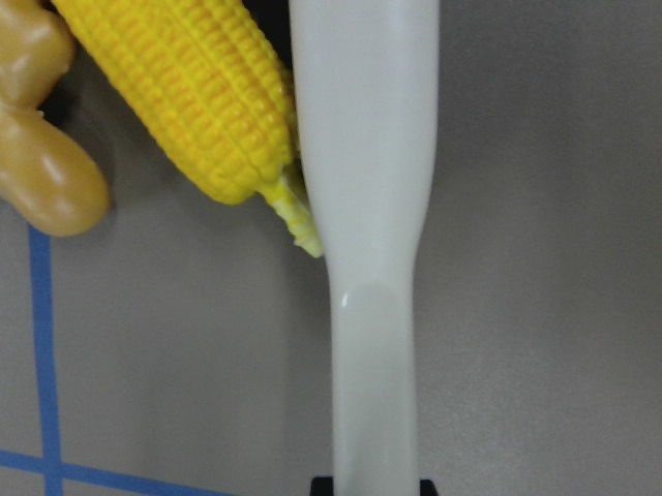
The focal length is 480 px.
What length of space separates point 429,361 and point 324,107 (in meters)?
0.127

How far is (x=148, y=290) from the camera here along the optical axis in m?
0.212

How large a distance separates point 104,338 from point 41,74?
11.6 centimetres

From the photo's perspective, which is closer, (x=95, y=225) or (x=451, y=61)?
(x=451, y=61)

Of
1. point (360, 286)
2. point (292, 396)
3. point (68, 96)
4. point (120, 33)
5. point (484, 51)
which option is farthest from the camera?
point (292, 396)

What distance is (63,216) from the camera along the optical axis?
0.180 m

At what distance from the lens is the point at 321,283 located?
7.99 inches

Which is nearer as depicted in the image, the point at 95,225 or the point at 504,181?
the point at 504,181

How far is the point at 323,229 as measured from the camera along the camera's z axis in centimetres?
13.0

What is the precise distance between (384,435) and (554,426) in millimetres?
121

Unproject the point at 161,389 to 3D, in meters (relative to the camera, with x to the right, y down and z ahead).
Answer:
(-0.080, 0.067, 0.226)

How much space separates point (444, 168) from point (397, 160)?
68 millimetres

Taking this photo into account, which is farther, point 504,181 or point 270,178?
point 504,181

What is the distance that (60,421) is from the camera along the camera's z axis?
237 millimetres

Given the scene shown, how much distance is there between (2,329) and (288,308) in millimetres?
139

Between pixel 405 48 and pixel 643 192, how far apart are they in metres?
0.119

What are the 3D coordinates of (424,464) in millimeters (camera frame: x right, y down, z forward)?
(43, 101, 221)

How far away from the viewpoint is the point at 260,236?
0.200 metres

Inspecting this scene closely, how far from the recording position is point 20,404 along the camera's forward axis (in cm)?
23.7

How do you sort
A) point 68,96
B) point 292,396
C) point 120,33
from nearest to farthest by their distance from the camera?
1. point 120,33
2. point 68,96
3. point 292,396

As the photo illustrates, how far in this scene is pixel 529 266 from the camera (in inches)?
7.52

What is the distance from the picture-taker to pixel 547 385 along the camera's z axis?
0.669 ft

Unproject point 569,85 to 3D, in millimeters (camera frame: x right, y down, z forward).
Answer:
(85, -58, 172)
